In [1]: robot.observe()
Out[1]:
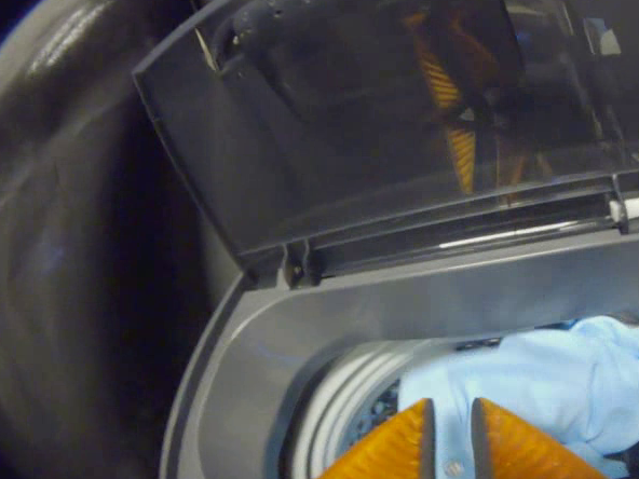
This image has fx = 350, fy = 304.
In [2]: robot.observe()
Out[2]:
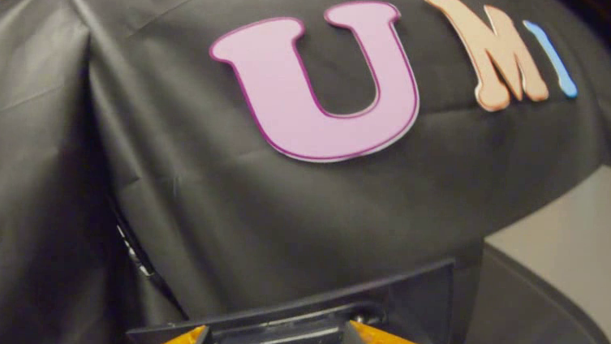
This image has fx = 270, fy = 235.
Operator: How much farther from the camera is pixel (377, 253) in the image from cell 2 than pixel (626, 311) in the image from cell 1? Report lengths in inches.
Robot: 12.8 inches
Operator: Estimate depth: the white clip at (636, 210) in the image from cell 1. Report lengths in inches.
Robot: Around 4.7 inches
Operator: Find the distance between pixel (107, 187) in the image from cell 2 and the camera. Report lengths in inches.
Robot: Around 13.6 inches
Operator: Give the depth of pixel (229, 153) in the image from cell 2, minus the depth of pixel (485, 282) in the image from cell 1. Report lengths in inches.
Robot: 10.6 inches
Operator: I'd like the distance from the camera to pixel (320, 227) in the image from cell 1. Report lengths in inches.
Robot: Around 9.4 inches
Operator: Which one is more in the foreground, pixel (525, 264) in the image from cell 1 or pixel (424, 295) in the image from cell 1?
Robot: Pixel (525, 264) in the image from cell 1
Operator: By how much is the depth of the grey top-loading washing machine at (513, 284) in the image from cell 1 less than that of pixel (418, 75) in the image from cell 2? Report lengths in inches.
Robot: 9.5 inches
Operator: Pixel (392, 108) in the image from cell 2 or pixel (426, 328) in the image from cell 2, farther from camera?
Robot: Pixel (392, 108) in the image from cell 2
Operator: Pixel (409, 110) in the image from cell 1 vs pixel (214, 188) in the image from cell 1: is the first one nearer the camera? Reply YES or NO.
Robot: YES
